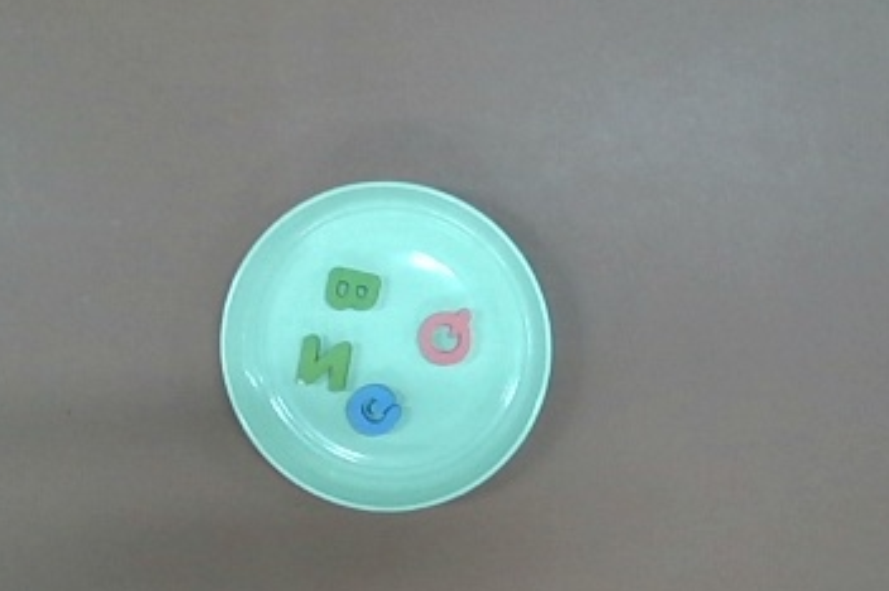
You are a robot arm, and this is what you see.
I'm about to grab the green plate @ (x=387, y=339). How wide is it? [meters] The green plate @ (x=387, y=339): about 0.197 meters.
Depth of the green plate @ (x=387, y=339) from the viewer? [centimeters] The depth is 60.4 centimeters.
